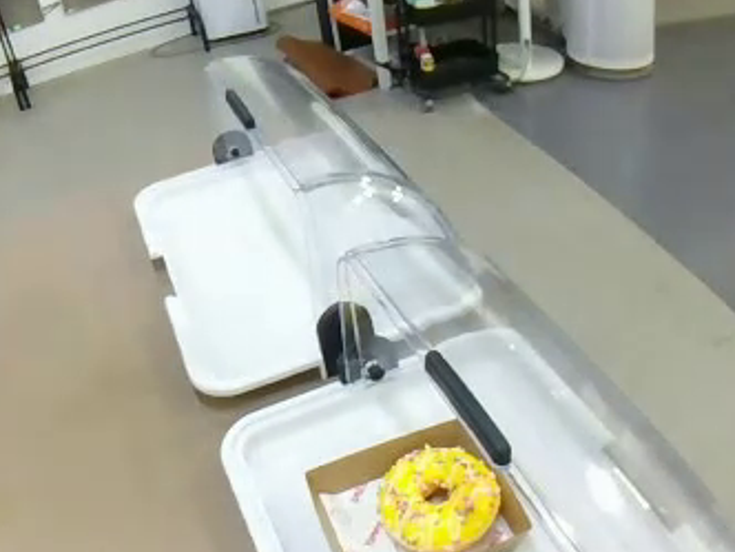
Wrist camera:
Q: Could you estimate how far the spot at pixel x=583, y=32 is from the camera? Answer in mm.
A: Close to 3393 mm.
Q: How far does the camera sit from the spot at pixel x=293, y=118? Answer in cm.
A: Somewhere near 85 cm.
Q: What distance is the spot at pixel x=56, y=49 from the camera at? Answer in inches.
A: It's roughly 159 in from the lens.
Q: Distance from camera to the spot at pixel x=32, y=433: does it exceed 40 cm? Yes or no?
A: yes
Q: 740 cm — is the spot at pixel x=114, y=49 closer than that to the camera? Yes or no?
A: yes
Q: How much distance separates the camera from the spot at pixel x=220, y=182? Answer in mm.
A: Looks like 1083 mm.
